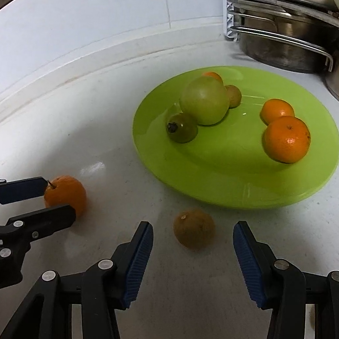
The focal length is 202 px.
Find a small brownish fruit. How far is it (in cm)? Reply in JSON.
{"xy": [194, 228], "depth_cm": 12.5}
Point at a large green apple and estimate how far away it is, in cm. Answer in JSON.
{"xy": [205, 100], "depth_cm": 17.7}
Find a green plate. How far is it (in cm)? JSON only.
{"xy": [314, 176], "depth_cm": 14.5}
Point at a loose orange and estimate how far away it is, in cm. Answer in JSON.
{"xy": [68, 194], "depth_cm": 13.9}
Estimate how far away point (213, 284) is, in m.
0.121
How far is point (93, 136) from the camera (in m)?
0.222
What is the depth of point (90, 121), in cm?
24.3
